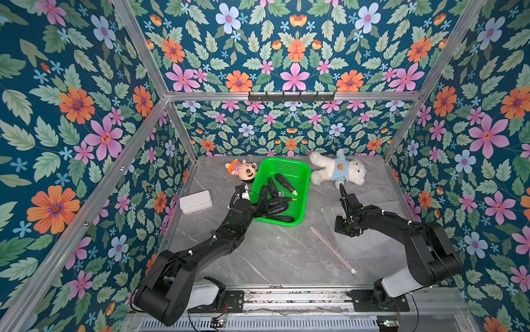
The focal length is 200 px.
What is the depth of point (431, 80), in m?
0.878
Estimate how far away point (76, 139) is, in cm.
56.2
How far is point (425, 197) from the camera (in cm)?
96.1
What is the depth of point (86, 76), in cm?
59.5
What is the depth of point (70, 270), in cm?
54.7
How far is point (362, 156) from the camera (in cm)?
124.7
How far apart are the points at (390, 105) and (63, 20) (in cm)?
121.5
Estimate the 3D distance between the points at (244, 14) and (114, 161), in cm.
67.9
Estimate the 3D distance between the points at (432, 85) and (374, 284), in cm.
87.2
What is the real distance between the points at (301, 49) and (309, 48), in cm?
3.3
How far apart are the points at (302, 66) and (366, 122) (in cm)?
47.0
